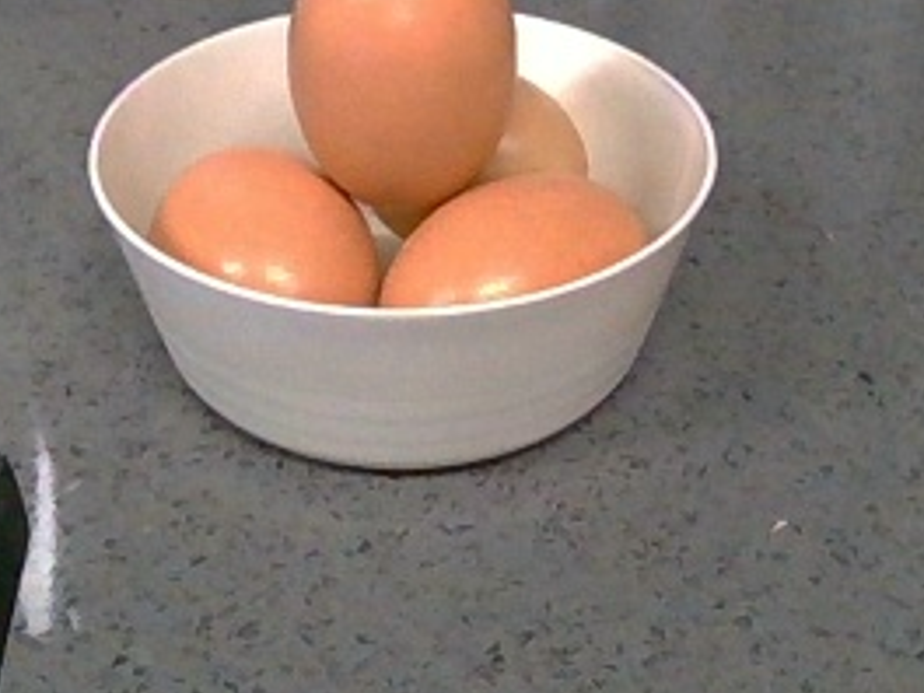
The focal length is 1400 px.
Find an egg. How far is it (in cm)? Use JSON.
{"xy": [250, 215], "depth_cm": 25.7}
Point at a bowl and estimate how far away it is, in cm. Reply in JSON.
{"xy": [344, 383], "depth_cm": 23.6}
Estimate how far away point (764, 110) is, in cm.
38.5
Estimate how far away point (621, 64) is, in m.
0.304
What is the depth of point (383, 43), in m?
0.251
